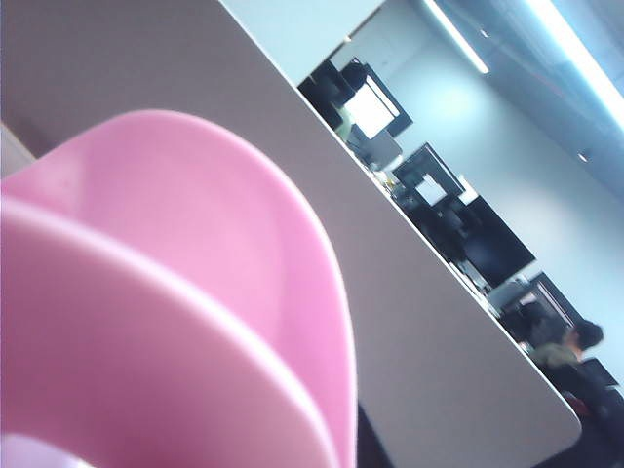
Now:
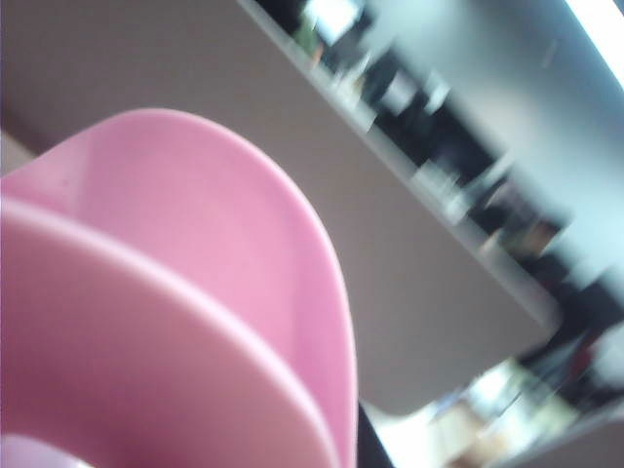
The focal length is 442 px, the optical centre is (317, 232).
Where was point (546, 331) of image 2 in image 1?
[571, 425]
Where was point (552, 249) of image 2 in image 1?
[586, 361]
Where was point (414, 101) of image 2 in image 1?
[443, 200]
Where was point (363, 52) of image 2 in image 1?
[395, 152]
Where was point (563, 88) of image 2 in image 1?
[593, 199]
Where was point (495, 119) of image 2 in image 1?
[525, 224]
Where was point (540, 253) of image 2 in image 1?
[574, 364]
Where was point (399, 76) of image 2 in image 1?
[429, 176]
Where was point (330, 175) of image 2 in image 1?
[354, 242]
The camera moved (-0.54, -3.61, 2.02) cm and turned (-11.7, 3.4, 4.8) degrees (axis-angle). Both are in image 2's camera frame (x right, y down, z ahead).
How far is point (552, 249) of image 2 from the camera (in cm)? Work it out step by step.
Same point in image 1: (586, 361)
Lens distortion: small
With the camera's turn undone = (586, 361) rotated by (11.7, -3.4, -4.8) degrees = (549, 245)
Parallax in y = 245 - 249 = -4 px, too small to triangulate
Depth ≈ 350.2 cm
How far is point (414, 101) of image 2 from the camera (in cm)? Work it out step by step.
Same point in image 1: (443, 200)
Lens distortion: small
With the camera's turn undone = (443, 200) rotated by (11.7, -3.4, -4.8) degrees = (412, 98)
Parallax in y = 98 - 101 = -3 px, too small to triangulate
Depth ≈ 336.5 cm
